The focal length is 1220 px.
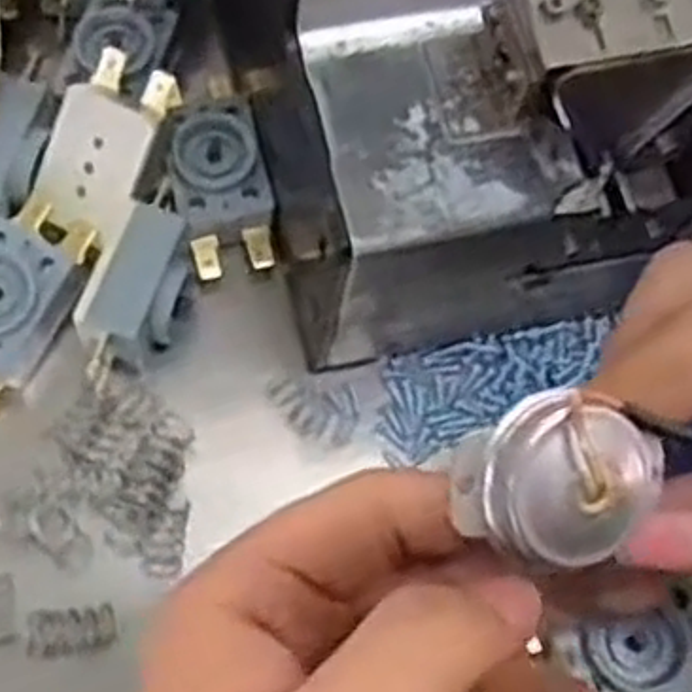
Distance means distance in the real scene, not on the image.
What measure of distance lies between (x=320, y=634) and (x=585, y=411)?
0.280 feet

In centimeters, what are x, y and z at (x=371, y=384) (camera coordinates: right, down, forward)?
(0.6, 1.0, 32.9)

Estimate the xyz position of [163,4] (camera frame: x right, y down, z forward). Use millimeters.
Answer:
(-52, -96, 343)

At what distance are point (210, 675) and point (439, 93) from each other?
132 millimetres

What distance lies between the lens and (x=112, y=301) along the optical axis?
0.305 metres

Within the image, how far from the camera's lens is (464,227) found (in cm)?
26.1

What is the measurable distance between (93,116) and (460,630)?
0.173 meters

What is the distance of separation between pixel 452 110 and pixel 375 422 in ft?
0.305

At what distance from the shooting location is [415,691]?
0.208 m

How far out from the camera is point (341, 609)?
0.786 ft

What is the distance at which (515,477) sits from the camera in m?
0.174

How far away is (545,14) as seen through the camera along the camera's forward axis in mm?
249

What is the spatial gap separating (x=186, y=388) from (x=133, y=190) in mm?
60

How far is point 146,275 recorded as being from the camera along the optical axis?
309 millimetres

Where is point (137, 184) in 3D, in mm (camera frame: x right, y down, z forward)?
(-55, -42, 317)

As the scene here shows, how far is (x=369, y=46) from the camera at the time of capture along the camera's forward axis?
0.274m

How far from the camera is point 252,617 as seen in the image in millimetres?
233

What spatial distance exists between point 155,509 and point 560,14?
5.86 inches
